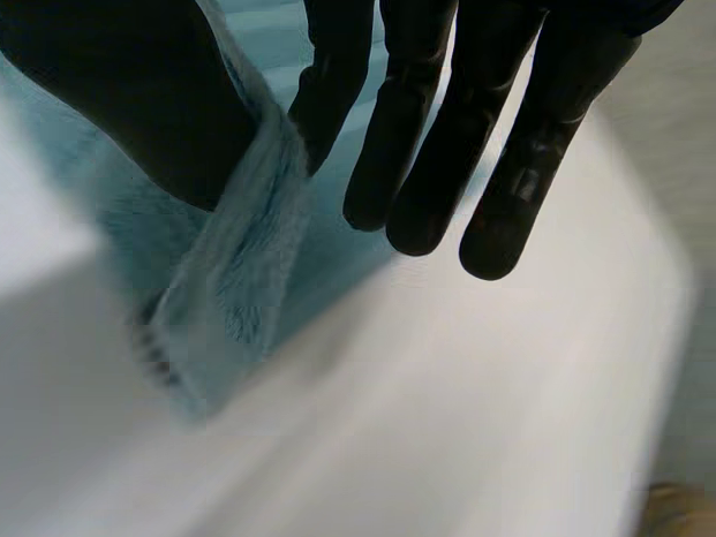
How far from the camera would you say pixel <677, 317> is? Somewhere near 51.9 centimeters.
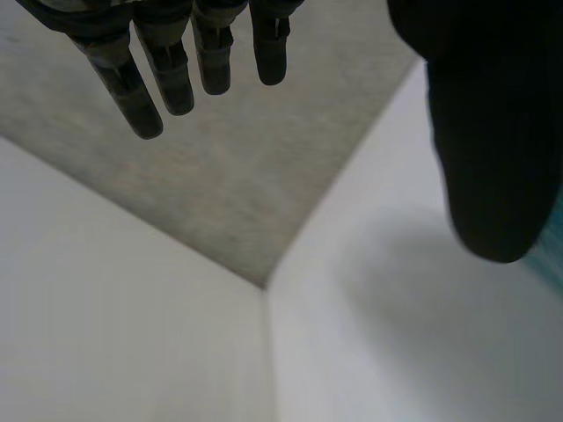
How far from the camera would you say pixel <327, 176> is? Somewhere near 52.6 centimeters.
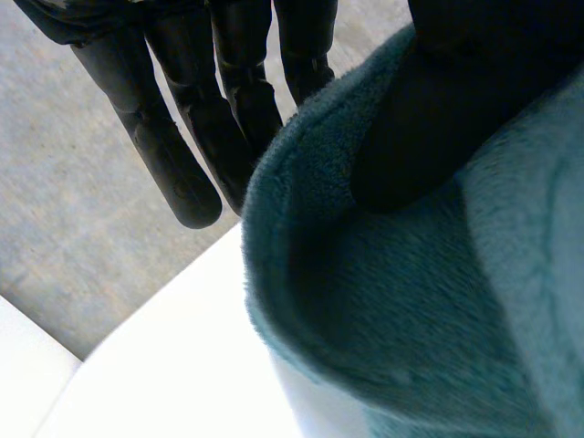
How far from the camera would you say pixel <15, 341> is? Somewhere near 42.3 centimeters.
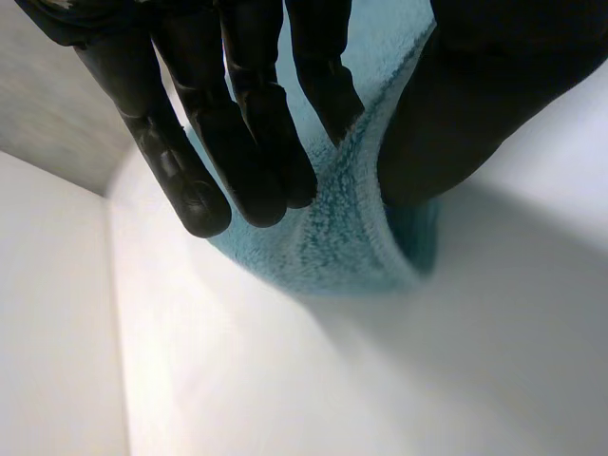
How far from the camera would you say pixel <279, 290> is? Somewhere near 23.5 centimeters.
